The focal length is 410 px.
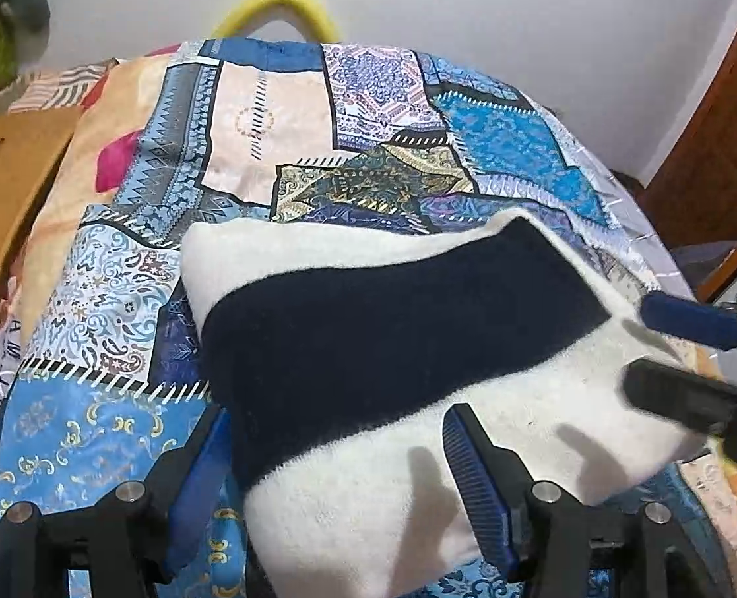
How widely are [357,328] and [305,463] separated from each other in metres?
0.069

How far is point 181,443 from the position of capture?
0.219 m

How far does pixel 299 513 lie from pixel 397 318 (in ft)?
0.325

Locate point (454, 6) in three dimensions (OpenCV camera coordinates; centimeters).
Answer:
(33.7, -107.9, 119.0)

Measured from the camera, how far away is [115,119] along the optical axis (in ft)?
1.406

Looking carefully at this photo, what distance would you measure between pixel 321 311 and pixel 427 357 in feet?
0.177

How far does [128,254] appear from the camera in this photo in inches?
11.30

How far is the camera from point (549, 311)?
19.0 centimetres

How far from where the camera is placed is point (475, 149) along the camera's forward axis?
0.508 meters

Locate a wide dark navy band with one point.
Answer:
(391, 345)

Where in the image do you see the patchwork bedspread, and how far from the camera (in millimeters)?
(286,147), 502 millimeters

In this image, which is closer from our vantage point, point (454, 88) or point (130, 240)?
point (130, 240)

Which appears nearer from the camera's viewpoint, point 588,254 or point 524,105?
point 588,254

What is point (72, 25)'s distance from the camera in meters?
0.885

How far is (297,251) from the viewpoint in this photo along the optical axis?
0.771 feet

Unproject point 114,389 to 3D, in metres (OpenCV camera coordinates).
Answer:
(-0.167, 0.059, 0.225)

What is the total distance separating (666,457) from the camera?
132 mm

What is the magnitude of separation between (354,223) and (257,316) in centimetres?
17.1

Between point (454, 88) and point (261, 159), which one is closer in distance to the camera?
point (261, 159)
